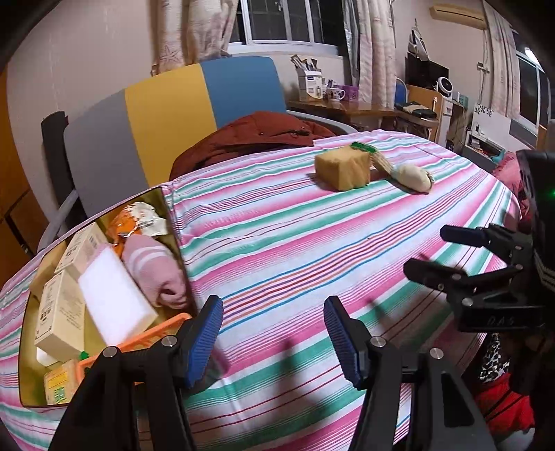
| deeper of pixel (x=282, y=355) and pixel (x=118, y=106) | pixel (x=118, y=106) |
| depth to pixel (x=443, y=283) | 4.2in |
| closer one (pixel (x=190, y=415), pixel (x=431, y=152)) | pixel (x=190, y=415) |
| range pixel (x=431, y=152) to pixel (x=274, y=74) | 33.0in |
| range to pixel (x=224, y=195) | 13.5in |
| pixel (x=282, y=355) to pixel (x=118, y=106) dist | 42.7in |
| depth reading for pixel (x=274, y=74) | 33.1in |
